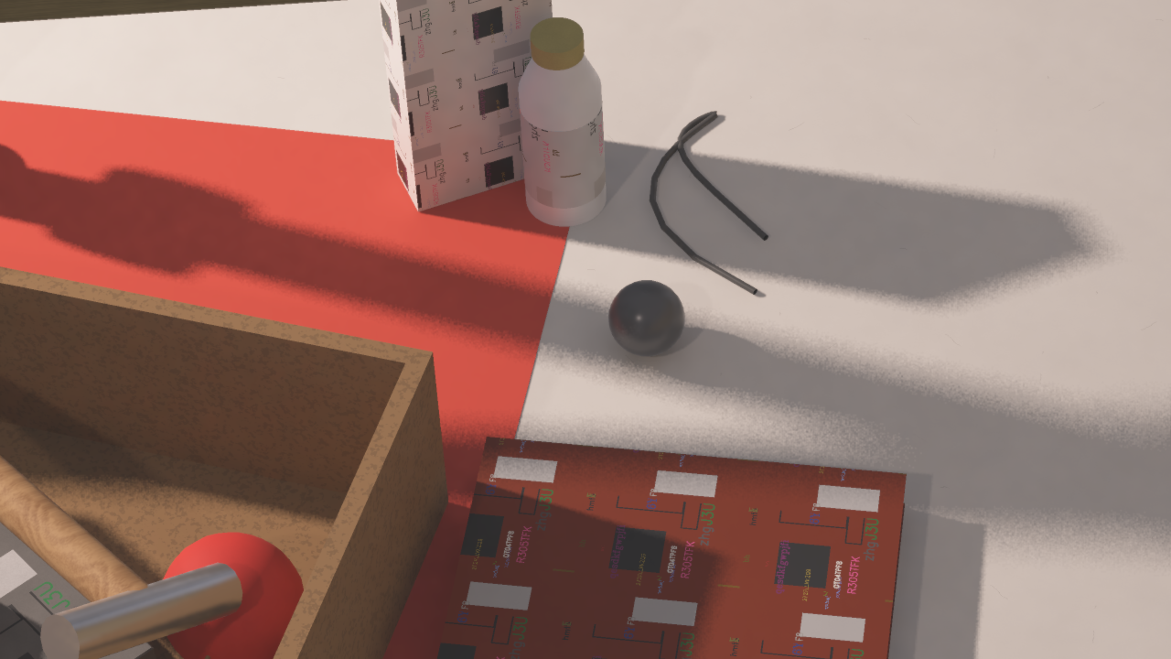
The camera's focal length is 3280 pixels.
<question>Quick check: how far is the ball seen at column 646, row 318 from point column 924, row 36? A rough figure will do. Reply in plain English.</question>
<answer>Roughly 0.3 meters in a straight line.</answer>
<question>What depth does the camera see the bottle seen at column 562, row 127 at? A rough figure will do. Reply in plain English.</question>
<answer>Its depth is about 1.9 meters.</answer>
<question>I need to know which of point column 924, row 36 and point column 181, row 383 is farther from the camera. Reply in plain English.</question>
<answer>Point column 924, row 36 lies farther out.</answer>
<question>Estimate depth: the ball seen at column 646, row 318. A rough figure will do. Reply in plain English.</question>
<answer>About 1.8 meters from the camera.</answer>
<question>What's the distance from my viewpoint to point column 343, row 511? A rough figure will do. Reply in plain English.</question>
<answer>It's 1.6 meters away.</answer>
